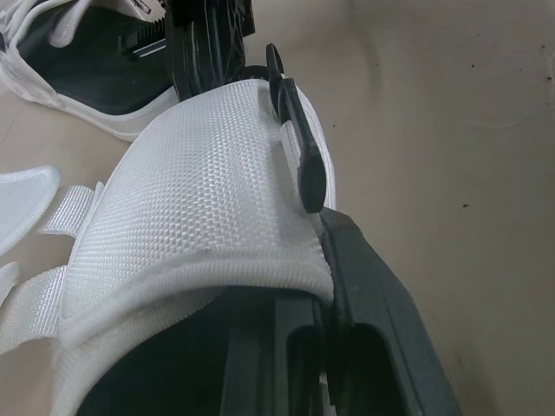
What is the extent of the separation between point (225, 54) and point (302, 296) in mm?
121

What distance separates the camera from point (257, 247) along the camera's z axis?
0.06 meters

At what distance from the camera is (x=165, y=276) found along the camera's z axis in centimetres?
6.1

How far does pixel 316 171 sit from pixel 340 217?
0.01 metres

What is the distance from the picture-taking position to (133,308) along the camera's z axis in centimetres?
6.3

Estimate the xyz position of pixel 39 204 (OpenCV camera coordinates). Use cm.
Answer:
(-9.6, -0.1, 13.6)

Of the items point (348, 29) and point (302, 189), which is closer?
point (302, 189)

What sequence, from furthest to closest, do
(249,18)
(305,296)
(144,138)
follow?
(249,18) > (144,138) > (305,296)

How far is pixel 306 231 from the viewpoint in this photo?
0.07 meters

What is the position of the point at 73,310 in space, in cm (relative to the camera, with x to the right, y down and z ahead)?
(-4.4, 2.3, 7.2)

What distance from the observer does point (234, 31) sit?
0.497 feet

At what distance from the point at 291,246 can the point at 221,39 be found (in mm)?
117

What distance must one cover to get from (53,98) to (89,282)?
24.3 cm

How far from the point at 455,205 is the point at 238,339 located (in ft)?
0.39

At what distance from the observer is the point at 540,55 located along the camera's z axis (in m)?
0.17

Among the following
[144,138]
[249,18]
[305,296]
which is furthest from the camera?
[249,18]

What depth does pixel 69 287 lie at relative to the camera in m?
0.08

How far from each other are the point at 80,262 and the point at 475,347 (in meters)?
0.12

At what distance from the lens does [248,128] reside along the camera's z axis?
9.3cm

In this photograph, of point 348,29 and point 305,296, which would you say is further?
point 348,29

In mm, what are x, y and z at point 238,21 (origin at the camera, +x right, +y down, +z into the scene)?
(-19, -85, 157)

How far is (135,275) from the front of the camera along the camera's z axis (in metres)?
0.06
